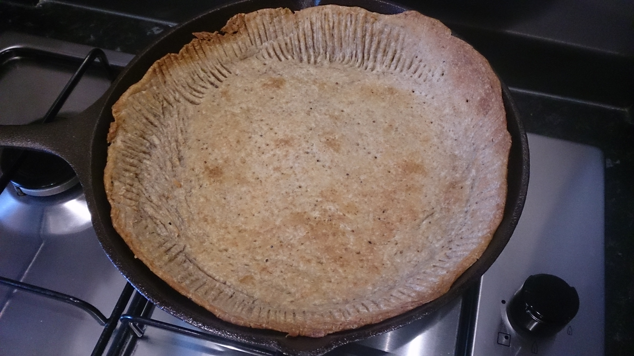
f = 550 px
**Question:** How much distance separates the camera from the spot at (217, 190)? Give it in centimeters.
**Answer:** about 38.9 cm

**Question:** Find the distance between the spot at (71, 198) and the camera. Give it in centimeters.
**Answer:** about 42.1 cm

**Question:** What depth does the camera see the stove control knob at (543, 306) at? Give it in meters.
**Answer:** about 0.346 m

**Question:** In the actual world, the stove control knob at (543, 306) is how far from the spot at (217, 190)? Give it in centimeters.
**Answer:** about 23.0 cm

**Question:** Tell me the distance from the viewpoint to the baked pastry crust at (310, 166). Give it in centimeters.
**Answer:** about 40.0 cm

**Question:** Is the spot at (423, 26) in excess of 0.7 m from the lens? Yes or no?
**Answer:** no

